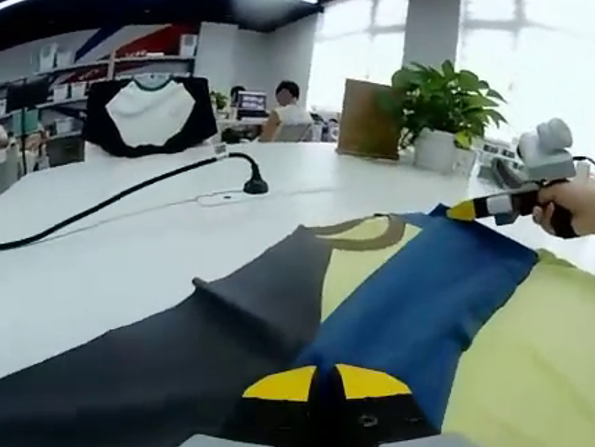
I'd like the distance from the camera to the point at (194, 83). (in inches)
Estimated at 36.4 inches.
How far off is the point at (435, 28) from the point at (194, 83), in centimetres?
Best guess: 249.8 centimetres.
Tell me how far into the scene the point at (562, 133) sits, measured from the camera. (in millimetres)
Around 210 millimetres.
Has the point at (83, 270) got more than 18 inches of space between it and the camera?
nope
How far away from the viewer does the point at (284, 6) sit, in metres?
I'd estimate 3.813 metres.
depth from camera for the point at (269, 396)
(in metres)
The depth is 0.083 metres.
